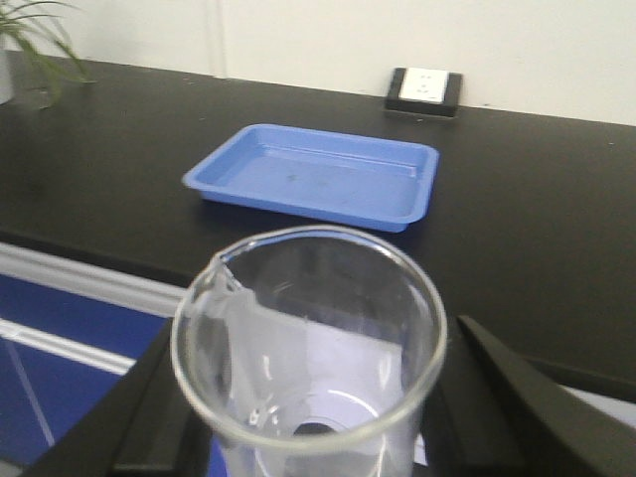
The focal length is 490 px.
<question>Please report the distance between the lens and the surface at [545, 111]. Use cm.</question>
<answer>104</answer>
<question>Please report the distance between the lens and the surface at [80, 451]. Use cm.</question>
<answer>7</answer>
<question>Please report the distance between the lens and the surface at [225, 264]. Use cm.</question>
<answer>11</answer>
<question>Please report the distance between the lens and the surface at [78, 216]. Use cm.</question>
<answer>64</answer>
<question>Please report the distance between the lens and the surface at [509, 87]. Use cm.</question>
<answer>104</answer>
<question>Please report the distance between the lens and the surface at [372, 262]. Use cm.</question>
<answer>12</answer>
